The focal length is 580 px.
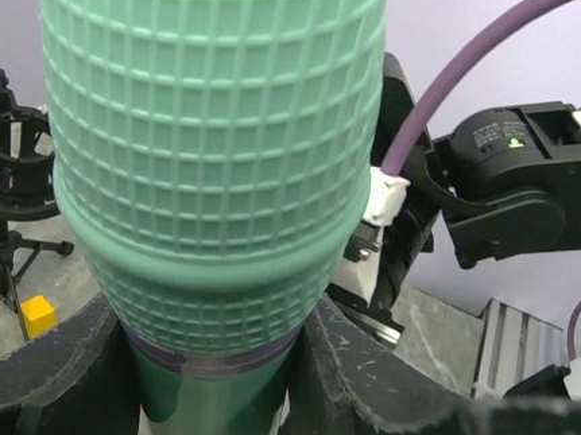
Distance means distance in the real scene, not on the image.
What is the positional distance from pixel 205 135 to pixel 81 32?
0.052 feet

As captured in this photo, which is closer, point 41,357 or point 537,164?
point 41,357

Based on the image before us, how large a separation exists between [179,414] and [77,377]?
0.04 m

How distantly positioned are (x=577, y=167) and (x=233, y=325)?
259 mm

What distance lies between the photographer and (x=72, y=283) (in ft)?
1.98

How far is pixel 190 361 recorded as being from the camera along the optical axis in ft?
0.31

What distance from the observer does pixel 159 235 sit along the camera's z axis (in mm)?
68

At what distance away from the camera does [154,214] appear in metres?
0.07

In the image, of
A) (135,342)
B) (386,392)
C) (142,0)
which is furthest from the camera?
(135,342)

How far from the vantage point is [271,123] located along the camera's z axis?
0.06 m

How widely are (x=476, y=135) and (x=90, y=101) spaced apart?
0.30 m

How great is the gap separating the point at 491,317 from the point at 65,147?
746 millimetres

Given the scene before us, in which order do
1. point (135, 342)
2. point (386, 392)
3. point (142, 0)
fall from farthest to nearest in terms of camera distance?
1. point (135, 342)
2. point (386, 392)
3. point (142, 0)

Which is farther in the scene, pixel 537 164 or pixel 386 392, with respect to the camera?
pixel 537 164

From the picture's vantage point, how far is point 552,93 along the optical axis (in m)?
0.63

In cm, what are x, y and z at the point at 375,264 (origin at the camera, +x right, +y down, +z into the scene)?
(3.8, 2.2, 27.1)

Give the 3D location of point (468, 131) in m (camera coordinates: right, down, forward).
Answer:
(0.100, -0.049, 0.337)

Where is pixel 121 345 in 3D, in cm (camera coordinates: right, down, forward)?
(-3.0, 2.2, 10.0)

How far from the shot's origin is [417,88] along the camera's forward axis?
681 millimetres

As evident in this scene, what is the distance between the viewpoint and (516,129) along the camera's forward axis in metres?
0.32

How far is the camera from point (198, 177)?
0.06m

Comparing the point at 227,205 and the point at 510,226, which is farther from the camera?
the point at 510,226

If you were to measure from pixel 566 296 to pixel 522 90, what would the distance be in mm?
273
